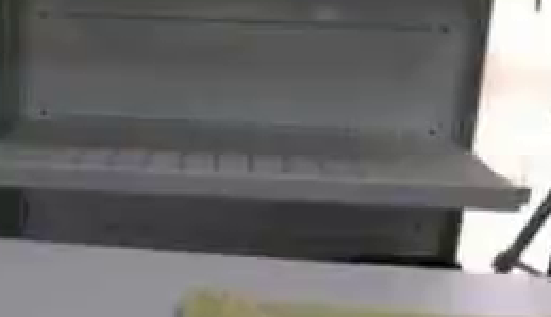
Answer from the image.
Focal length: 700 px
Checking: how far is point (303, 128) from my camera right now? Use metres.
1.461 metres
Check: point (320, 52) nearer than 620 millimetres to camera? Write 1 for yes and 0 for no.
0
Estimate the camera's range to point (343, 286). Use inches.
21.8 inches
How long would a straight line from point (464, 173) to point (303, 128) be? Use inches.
14.0 inches
